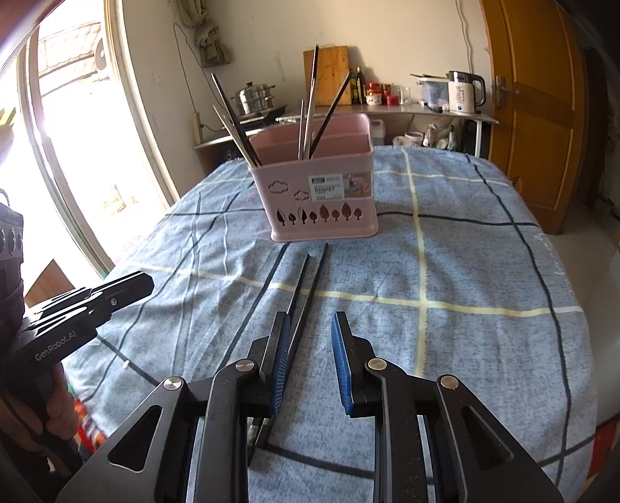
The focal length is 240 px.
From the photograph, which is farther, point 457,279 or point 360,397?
point 457,279

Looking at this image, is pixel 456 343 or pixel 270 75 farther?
pixel 270 75

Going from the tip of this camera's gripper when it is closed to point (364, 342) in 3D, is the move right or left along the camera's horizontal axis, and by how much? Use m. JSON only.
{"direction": "right", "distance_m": 0.023}

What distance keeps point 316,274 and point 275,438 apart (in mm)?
174

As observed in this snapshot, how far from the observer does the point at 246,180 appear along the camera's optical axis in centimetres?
52.7

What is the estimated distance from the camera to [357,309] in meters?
0.220

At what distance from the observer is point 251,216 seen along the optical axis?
0.387 metres

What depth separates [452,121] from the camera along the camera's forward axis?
1108 mm

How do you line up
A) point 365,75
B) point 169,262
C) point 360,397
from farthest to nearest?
point 365,75
point 169,262
point 360,397

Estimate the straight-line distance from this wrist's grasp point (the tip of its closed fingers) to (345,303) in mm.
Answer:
104

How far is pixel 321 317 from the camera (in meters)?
0.222

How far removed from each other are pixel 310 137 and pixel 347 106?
1323mm

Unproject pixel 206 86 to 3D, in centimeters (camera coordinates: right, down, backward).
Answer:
(-74.6, -127.7, -128.5)

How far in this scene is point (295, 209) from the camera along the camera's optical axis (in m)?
0.295

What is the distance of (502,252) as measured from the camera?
223mm

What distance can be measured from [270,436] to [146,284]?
0.152 m

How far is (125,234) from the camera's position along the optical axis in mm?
2284

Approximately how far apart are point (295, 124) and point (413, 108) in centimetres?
113.7

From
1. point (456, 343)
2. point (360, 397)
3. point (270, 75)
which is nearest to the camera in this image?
point (360, 397)

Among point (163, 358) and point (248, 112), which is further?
point (248, 112)

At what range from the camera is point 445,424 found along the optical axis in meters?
0.047

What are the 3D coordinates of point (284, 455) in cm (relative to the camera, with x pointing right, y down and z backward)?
(-1.8, 14.5, -13.2)

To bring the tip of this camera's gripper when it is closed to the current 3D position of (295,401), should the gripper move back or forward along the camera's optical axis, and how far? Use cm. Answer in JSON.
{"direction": "forward", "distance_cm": 3.6}

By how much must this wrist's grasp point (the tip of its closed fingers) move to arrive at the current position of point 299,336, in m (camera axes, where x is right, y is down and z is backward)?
(-0.009, 0.033, -0.081)

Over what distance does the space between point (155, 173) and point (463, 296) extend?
5.383 feet

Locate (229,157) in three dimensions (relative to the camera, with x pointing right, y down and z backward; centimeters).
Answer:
(-56.1, -72.5, -151.6)

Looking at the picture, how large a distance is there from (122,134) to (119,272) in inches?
56.85
